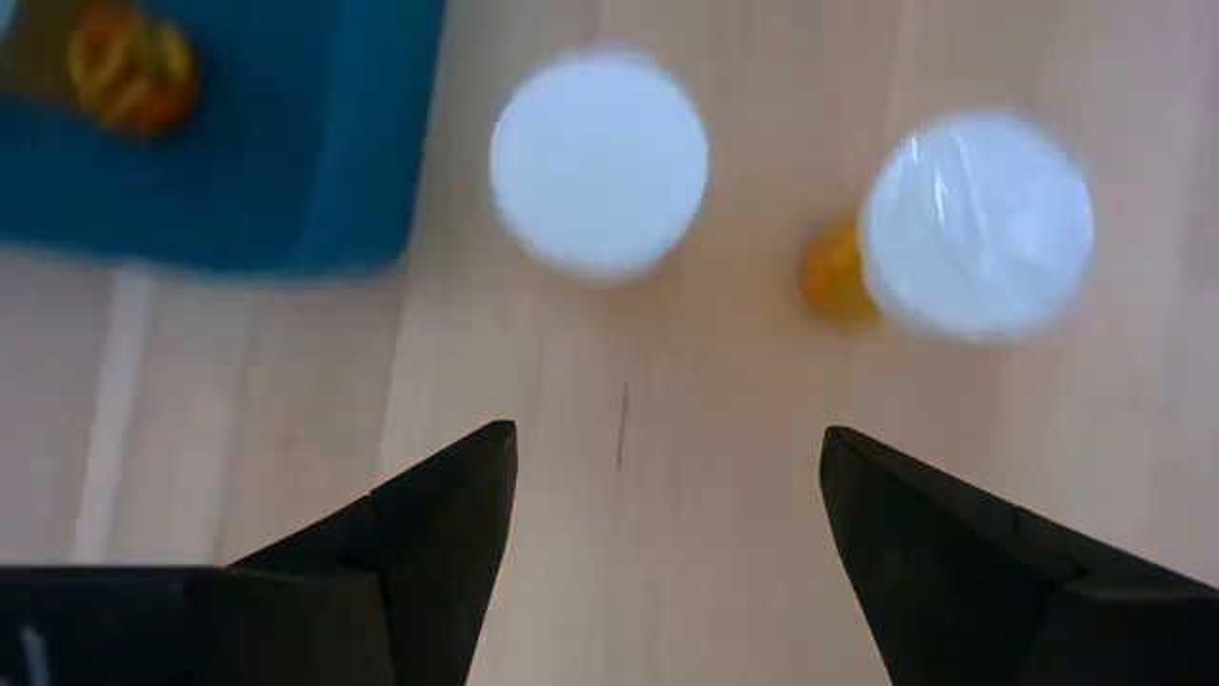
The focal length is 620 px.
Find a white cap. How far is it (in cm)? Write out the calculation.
Pixel: (599, 140)
Edges: (598, 54), (598, 279)
Apparent span = 279 - 54 = 225 px
True span ~ 4.7 cm
Depth = focal length * true span / apparent span = 620 * 4.7 / 225 = 13.0 cm
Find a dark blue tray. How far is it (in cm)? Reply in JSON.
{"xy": [269, 191], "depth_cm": 19.4}
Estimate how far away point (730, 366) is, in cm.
19.2
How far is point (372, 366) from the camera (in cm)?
19.5
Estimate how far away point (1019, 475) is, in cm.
18.9
